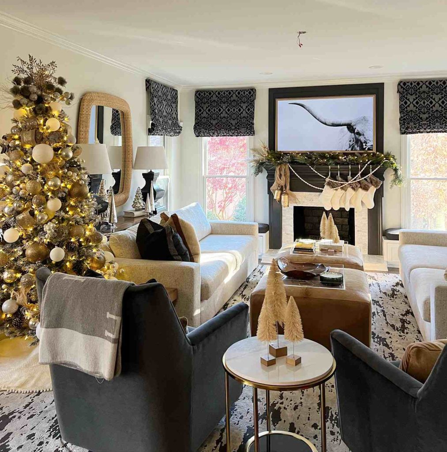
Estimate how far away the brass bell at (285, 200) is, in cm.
618.0
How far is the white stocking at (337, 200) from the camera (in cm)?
599.6
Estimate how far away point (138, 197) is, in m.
5.094
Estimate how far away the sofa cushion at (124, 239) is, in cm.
362.5
